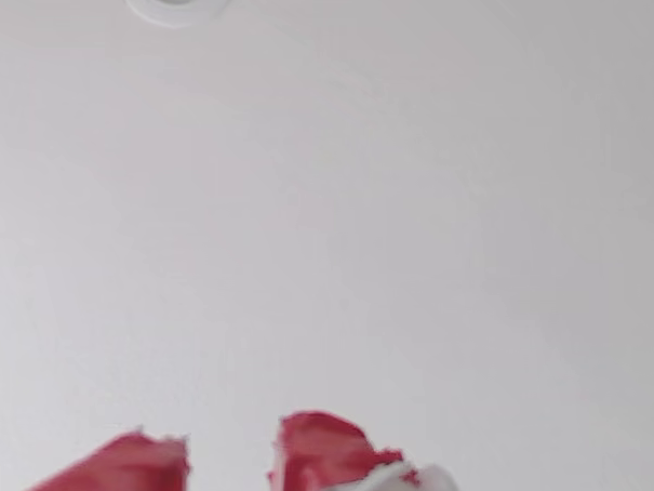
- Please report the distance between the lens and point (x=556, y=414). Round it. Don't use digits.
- fifty-four centimetres
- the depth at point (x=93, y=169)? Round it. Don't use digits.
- fifty-three centimetres
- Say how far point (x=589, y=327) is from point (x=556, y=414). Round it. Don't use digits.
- four centimetres
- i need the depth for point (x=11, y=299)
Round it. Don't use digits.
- fifty-two centimetres
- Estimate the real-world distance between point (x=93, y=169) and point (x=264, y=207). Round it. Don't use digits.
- seven centimetres
